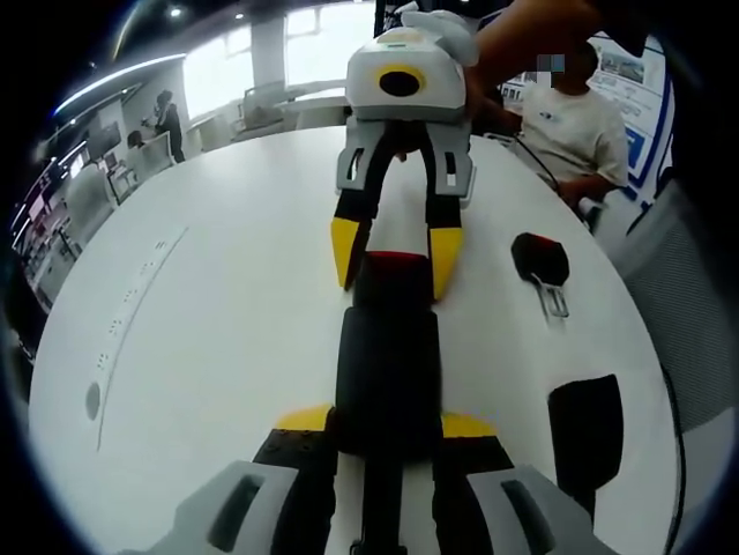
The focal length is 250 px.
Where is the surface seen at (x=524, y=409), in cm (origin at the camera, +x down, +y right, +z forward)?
(6.9, 9.0, 12.5)

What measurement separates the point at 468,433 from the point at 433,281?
0.105 metres

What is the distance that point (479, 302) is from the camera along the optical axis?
0.178 meters

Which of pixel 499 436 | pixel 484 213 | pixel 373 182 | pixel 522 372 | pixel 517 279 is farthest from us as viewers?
pixel 484 213

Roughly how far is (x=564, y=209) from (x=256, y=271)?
437 mm

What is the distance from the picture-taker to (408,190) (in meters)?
0.285

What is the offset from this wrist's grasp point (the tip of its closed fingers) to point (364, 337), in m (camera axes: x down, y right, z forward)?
(-0.040, -0.012, 0.008)

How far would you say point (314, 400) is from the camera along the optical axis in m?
0.129

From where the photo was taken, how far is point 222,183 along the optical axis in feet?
1.071

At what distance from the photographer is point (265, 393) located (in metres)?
0.129

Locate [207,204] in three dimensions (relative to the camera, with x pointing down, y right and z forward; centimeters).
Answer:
(-14.5, -26.0, 28.1)

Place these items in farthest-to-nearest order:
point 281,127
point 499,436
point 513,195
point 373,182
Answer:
1. point 281,127
2. point 513,195
3. point 373,182
4. point 499,436

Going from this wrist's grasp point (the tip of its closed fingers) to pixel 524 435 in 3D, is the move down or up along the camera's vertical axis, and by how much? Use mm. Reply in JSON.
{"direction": "down", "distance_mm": 23}

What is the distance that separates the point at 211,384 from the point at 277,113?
308.7 centimetres

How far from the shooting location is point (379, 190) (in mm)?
179

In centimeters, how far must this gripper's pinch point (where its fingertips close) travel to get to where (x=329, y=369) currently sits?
4.7

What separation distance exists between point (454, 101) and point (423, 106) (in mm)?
21

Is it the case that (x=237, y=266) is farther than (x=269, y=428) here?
Yes

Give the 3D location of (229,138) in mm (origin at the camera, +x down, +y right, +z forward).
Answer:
(-2233, -2088, 2354)

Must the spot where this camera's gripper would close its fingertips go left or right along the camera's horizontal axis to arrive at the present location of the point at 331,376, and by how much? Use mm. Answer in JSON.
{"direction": "left", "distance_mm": 33}

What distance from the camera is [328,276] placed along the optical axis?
189mm

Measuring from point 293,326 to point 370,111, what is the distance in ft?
0.521

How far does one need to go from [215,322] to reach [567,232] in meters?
0.408

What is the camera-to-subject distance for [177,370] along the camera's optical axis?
130 millimetres

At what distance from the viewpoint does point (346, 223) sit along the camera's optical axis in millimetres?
169

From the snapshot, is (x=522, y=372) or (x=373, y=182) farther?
(x=373, y=182)

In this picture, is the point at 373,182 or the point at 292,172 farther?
the point at 292,172
